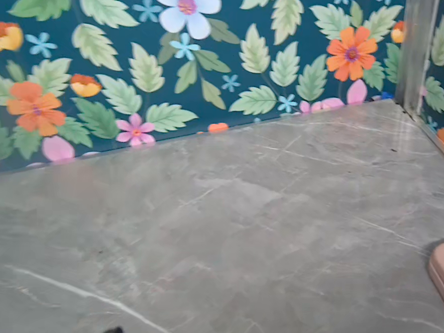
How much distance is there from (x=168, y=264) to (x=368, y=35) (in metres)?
0.43

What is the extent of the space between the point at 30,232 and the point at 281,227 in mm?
311

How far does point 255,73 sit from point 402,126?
0.24m

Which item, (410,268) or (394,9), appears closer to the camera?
(410,268)

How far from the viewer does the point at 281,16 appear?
49.4cm

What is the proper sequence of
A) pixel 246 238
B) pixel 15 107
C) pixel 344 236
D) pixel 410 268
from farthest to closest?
1. pixel 15 107
2. pixel 246 238
3. pixel 344 236
4. pixel 410 268

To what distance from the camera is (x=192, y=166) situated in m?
0.51

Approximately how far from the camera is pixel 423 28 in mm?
473

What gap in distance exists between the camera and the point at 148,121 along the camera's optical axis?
1.921 ft

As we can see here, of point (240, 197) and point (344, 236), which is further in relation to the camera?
point (240, 197)

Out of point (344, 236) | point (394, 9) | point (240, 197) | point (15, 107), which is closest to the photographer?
point (344, 236)

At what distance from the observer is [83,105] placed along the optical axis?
1.870ft

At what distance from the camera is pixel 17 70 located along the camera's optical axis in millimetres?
541

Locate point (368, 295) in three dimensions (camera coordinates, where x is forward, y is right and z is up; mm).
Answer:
(302, 138, -113)

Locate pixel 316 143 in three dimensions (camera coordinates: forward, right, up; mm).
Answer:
(485, 144, 33)

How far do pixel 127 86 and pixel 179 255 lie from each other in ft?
0.92

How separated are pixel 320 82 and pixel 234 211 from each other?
0.900 feet

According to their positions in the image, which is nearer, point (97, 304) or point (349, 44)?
point (97, 304)

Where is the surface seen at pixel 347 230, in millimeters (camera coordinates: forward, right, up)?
(359, 141, -67)

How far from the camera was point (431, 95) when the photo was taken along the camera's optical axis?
510mm

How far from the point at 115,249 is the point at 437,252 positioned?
34.3 centimetres

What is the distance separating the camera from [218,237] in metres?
0.40

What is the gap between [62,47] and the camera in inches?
20.58
